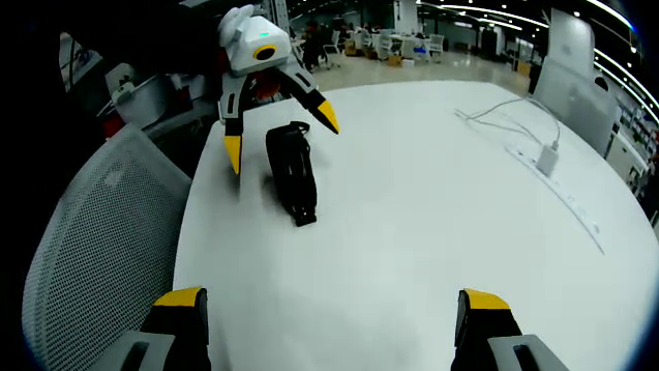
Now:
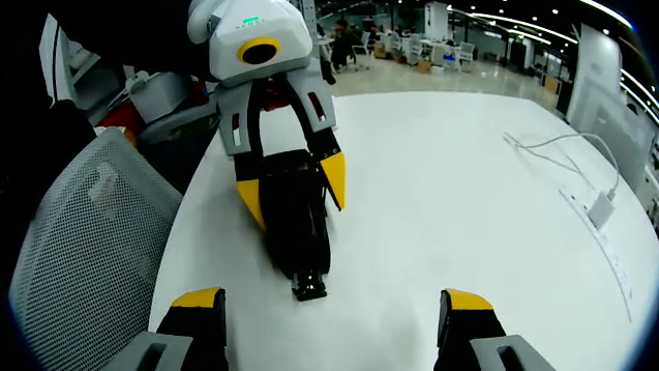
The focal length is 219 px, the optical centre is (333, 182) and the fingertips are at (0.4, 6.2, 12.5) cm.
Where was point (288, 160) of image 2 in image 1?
[280, 129]
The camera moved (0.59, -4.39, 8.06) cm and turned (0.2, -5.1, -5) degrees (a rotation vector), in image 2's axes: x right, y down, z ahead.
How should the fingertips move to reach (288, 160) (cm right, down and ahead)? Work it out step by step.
In image 1: (280, 129)
Lens distortion: small
Without the rotation = (280, 129) rotated by (-0.2, 5.1, 5) degrees = (305, 127)
Shift in y = 127 - 160 = -33 px
Pixels from centre = 127 - 182 = -55 px
Depth = (focal length × move down - pixels from centre × move ahead) / shift = (219 × (-4.39) - (-55) × 8.06) / (-33) = (-961.41 - (-443.3)) / (-33) = -518.11 / (-33) = 15.7 cm
Right of the camera = (x - centre x) × depth / focal length = (288 - 333) × 15.7 / 219 = -3.2 cm
Down from the camera = (y - centre y) × depth / focal length = (160 - 182) × 15.7 / 219 = -1.6 cm
Offset = (right, down, depth) - fingertips = (-3.2, -1.6, 15.7) - (0.4, 6.2, 12.5) = (-3.6, -7.8, 3.2) cm
If I closed now, would that point be between the fingertips? no
